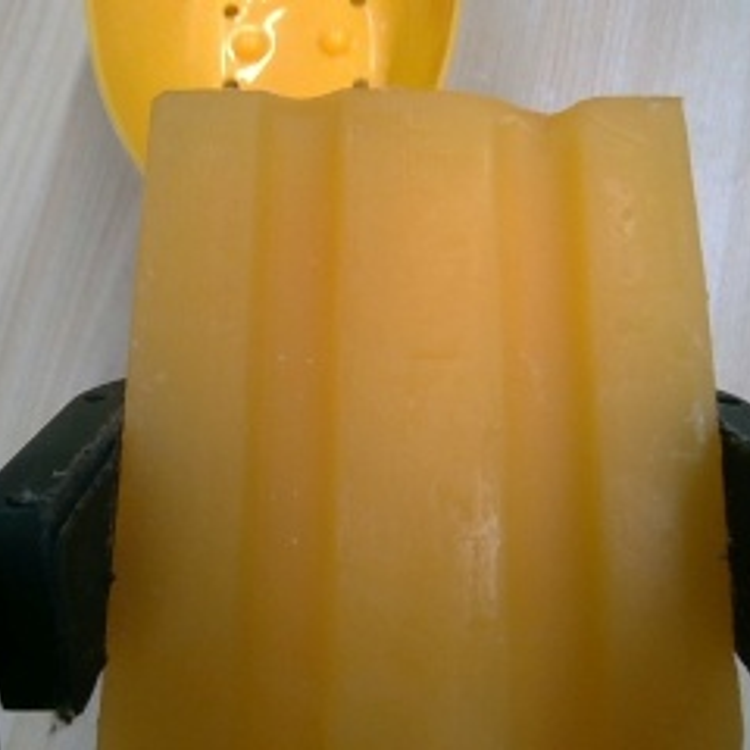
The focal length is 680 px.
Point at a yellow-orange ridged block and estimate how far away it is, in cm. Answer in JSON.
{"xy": [420, 532], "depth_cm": 7.4}
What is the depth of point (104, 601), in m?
0.075
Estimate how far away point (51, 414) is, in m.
0.180
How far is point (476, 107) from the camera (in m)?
0.082
